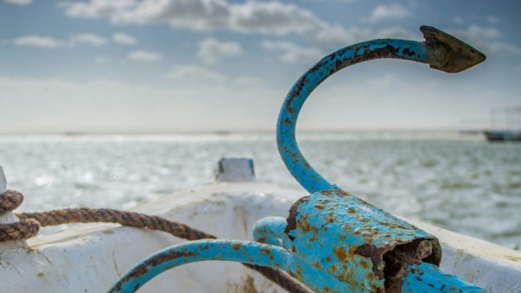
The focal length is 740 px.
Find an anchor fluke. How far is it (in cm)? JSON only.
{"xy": [449, 51], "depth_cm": 82.2}
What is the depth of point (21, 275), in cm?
92.6
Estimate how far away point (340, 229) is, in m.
0.757
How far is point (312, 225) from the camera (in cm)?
78.8
